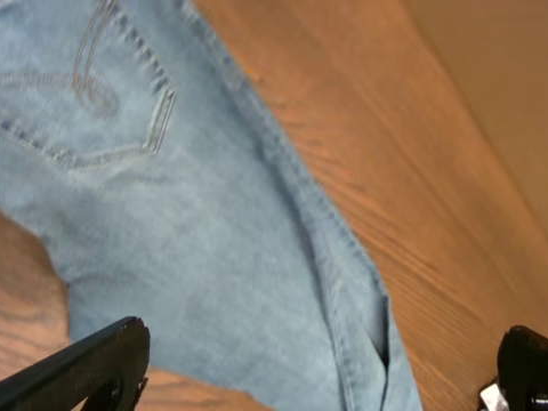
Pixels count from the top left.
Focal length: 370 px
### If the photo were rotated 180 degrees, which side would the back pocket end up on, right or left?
Right.

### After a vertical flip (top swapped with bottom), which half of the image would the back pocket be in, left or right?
Left.

